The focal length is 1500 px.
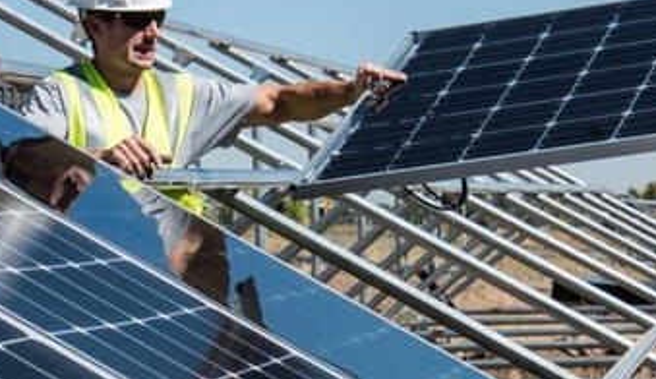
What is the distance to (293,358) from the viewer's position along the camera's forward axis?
11.8ft

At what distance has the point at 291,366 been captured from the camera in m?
3.52

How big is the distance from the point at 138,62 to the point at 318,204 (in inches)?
312

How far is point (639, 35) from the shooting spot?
228 inches

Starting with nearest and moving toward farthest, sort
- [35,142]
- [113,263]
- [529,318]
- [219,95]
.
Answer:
[113,263] → [35,142] → [219,95] → [529,318]

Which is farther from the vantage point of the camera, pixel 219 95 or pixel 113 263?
pixel 219 95

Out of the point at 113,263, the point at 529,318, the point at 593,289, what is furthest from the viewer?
the point at 529,318

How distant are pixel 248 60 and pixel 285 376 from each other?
7.46 metres

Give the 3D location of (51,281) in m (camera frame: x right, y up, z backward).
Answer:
(-0.59, -0.19, -3.16)

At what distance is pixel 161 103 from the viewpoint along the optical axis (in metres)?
4.96

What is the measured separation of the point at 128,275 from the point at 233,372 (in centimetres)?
46

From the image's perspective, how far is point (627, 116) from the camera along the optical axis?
487cm

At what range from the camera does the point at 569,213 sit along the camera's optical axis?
11.4 metres

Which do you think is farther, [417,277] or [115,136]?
[417,277]

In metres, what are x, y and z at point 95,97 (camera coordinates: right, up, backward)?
(-0.74, 0.29, -4.80)

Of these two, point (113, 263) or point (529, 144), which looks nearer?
point (113, 263)

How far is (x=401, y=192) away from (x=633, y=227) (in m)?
7.20

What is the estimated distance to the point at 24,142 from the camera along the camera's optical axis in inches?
166

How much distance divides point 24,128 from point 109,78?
0.56 metres

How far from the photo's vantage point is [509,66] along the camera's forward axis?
19.3 feet

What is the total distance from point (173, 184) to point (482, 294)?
725 inches

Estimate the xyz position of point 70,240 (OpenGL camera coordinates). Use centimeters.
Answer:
(-61, -12, -354)

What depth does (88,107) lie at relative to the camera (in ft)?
15.8
